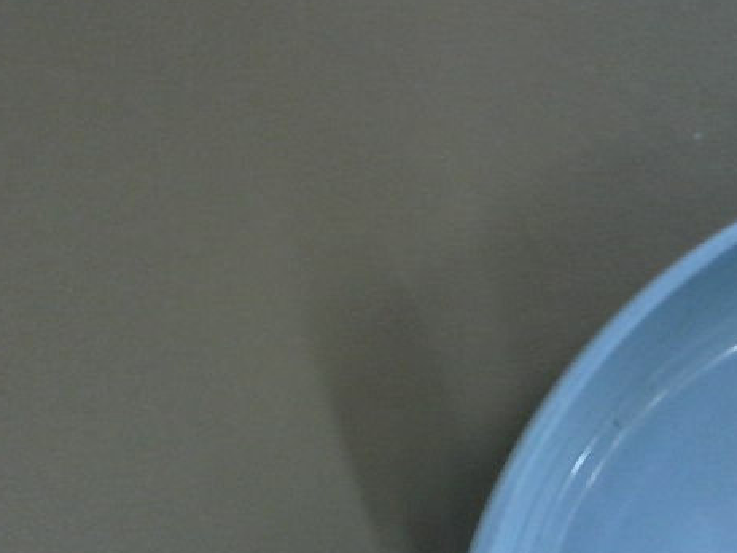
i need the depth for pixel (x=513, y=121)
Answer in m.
0.171 meters
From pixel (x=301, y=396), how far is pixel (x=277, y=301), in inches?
0.9 inches
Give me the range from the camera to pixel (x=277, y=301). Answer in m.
0.167 meters
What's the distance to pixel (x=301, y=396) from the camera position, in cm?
16.7 centimeters
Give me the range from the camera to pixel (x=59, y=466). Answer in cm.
16.2 centimeters
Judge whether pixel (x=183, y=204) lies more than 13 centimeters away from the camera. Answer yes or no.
yes
